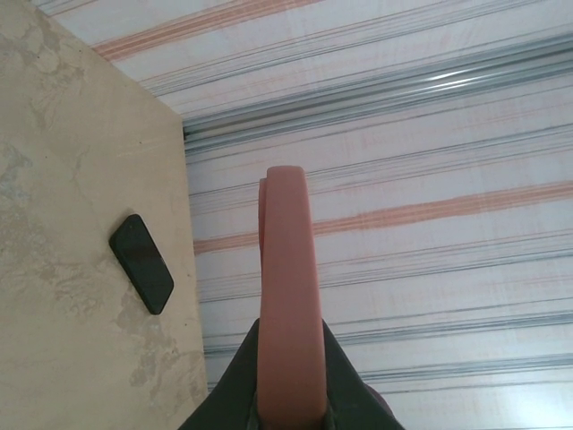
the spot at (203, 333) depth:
75 centimeters
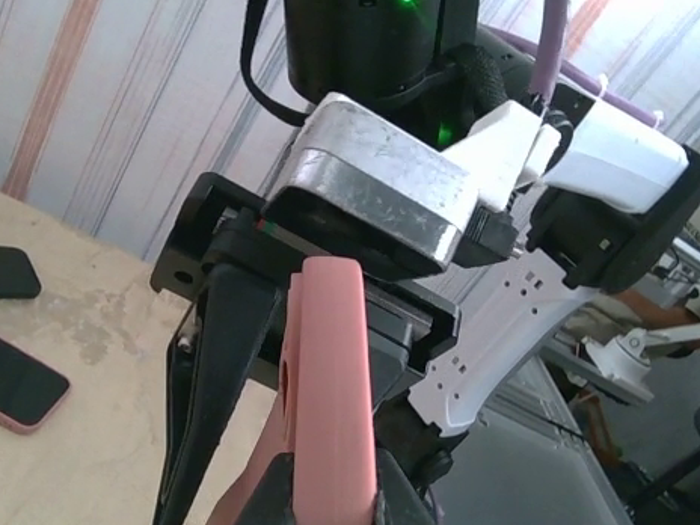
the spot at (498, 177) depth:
15 centimeters
